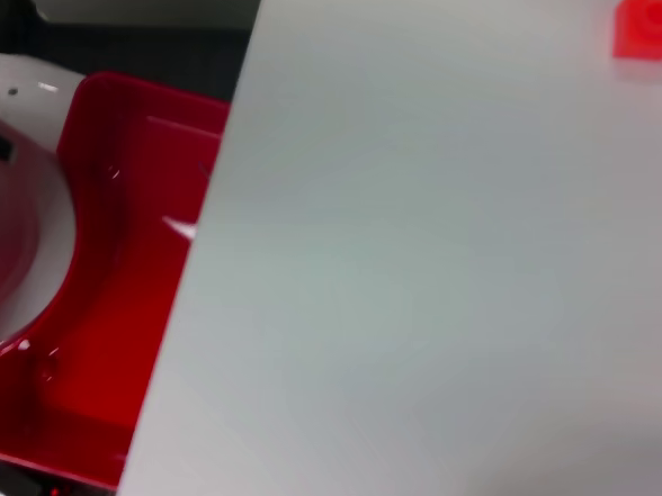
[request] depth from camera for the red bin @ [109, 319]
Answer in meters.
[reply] 0.703 m.
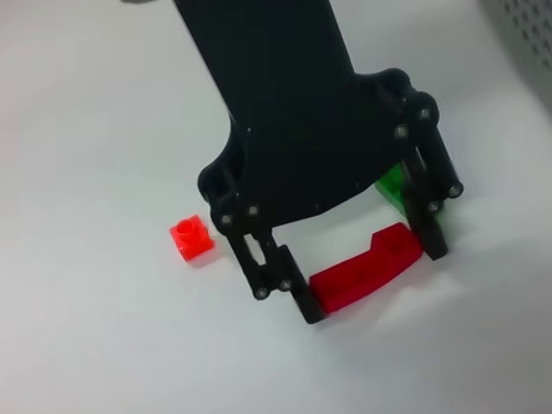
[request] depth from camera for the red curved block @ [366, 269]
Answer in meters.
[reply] 0.309 m.
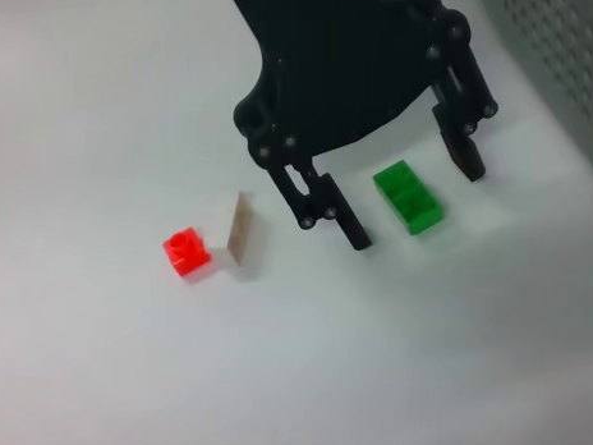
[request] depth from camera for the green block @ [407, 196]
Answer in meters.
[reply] 0.319 m.
